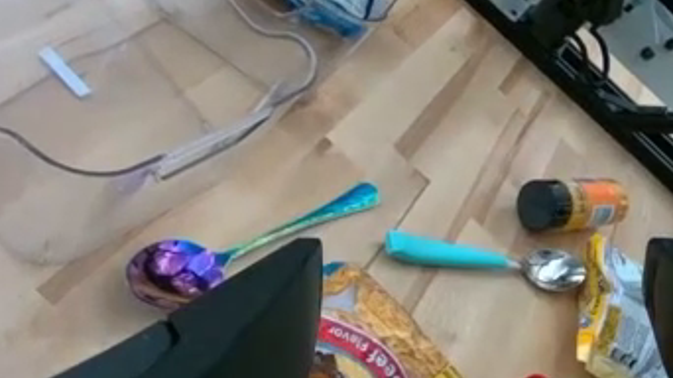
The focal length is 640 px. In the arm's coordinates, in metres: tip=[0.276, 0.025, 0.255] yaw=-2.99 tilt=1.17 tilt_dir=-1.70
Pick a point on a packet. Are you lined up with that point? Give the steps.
Packet: at (614, 349)
Going straight down, the gripper lands: below the picture
Error right in the picture ≈ 0.311 m
Error up in the picture ≈ 0.156 m
Picture right, in the arm's axes = (cos(yaw), sin(yaw)) = (cos(-2.99), sin(-2.99)) = (-0.989, -0.151)
Picture up, in the arm's axes = (-sin(yaw), cos(yaw)) = (0.151, -0.989)
Move = error right · picture right + error up · picture up = 0.311 · (-0.989, -0.151) + 0.156 · (0.151, -0.989) = (-0.284, -0.201) m
New position = tip + move = (0.276, 0.025) + (-0.284, -0.201) = (-0.008, -0.176) m
Distance to move = √((-0.284)² + (-0.201)²) = 0.348 m
Lined up (within 0.02 m)? 0.348 ≥ 0.02, so no
